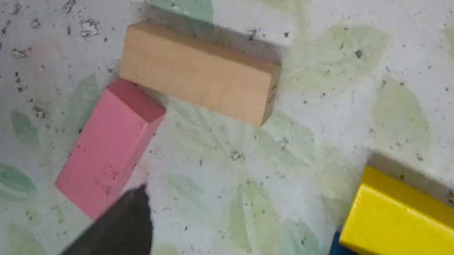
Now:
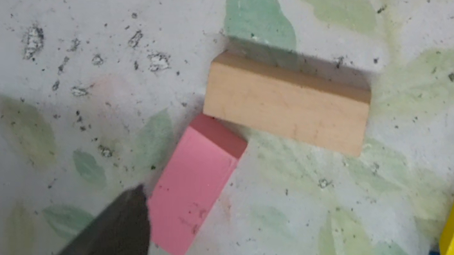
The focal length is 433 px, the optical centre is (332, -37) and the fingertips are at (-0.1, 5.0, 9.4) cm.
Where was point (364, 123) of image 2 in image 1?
[274, 97]
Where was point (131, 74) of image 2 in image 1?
[64, 39]
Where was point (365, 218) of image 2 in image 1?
[274, 194]
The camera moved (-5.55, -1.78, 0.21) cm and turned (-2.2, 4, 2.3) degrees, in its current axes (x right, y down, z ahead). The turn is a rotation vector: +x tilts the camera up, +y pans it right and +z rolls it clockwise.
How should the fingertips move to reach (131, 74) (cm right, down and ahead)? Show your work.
In image 1: (64, 39)
Lens distortion: small
Corrected for the turn = (64, 39) rotated by (2.2, -4, -2.3) degrees = (25, 37)
Disparity in x = 25 - 131 = -106 px
Pixels from centre = 25 - 332 = -307 px
Depth = (focal length * move right - pixels from centre * move ahead) / disparity = (433 * (-5.55) - (-307) * 0.21) / (-106) = (-2403.15 - (-64.47)) / (-106) = -2338.68 / (-106) = 22.1 cm
Right of the camera: about -10.3 cm
Down from the camera: about 5.3 cm
From the fingertips = (right, down, depth) - fingertips = (-10.3, 5.3, 22.1) - (-0.1, 5.0, 9.4) = (-10.2, 0.3, 12.7) cm
Between the fingers? no
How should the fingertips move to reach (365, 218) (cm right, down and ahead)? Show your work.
In image 1: (274, 194)
Lens distortion: small
Corrected for the turn = (274, 194) rotated by (2.2, -4, -2.3) degrees = (253, 178)
Disparity in x = 253 - 365 = -112 px
Pixels from centre = 253 - 332 = -79 px
Depth = (focal length * move right - pixels from centre * move ahead) / disparity = (433 * (-5.55) - (-79) * 0.21) / (-112) = (-2403.15 - (-16.59)) / (-112) = -2386.56 / (-112) = 21.3 cm
Right of the camera: about 1.6 cm
Down from the camera: about 11.7 cm
From the fingertips = (right, down, depth) - fingertips = (1.6, 11.7, 21.3) - (-0.1, 5.0, 9.4) = (1.7, 6.7, 11.9) cm
Between the fingers? no
